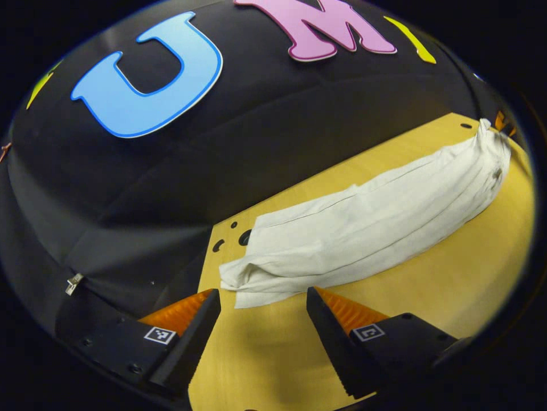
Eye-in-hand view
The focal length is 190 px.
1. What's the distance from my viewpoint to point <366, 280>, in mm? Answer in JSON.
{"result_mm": 217}
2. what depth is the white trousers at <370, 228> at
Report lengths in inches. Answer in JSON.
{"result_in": 11.1}
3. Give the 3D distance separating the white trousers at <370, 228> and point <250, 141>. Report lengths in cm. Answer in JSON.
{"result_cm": 29.6}
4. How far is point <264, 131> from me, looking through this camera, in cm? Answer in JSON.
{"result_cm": 34.2}
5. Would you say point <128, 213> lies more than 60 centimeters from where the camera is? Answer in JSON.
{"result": false}
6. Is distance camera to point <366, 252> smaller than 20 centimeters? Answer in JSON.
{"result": false}
